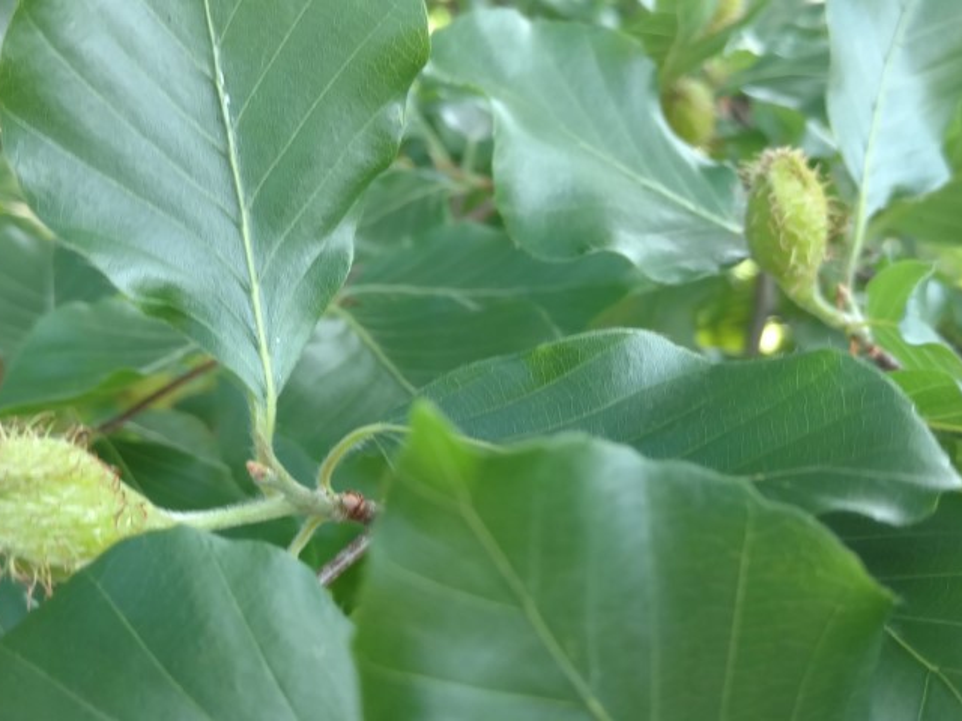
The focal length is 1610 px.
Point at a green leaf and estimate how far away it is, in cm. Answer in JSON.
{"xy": [716, 416], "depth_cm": 16.6}
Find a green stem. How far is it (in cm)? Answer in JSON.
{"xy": [347, 448], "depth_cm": 18.5}
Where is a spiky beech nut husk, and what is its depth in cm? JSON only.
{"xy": [39, 503], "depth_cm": 16.7}
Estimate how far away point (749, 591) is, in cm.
13.7
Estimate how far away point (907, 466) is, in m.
0.155
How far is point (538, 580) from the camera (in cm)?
13.2
